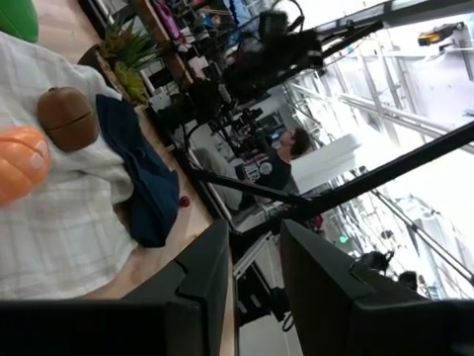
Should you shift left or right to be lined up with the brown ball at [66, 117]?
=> left
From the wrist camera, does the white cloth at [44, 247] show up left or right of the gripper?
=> left
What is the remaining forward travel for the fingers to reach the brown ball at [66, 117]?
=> 22.6 centimeters
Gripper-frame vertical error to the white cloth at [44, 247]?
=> down: 9.1 centimeters
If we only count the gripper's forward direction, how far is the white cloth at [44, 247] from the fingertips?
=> 13.9 centimeters
